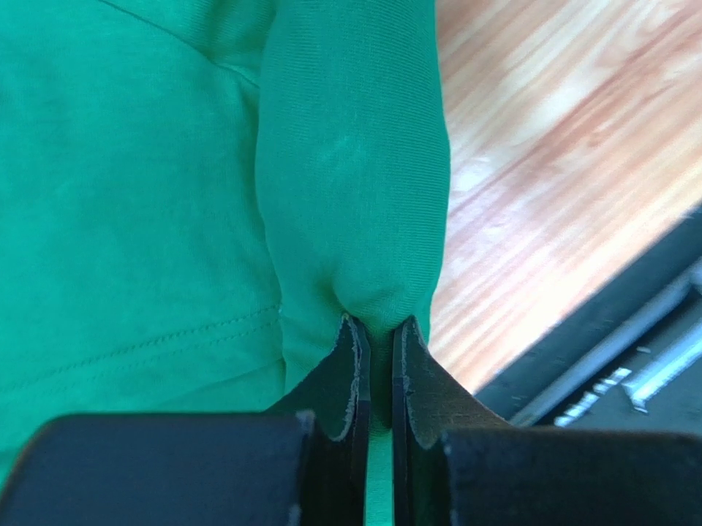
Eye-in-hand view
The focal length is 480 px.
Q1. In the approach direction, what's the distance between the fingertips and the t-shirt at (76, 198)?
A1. Roughly 38 millimeters.

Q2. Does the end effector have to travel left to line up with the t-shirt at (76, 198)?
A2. yes

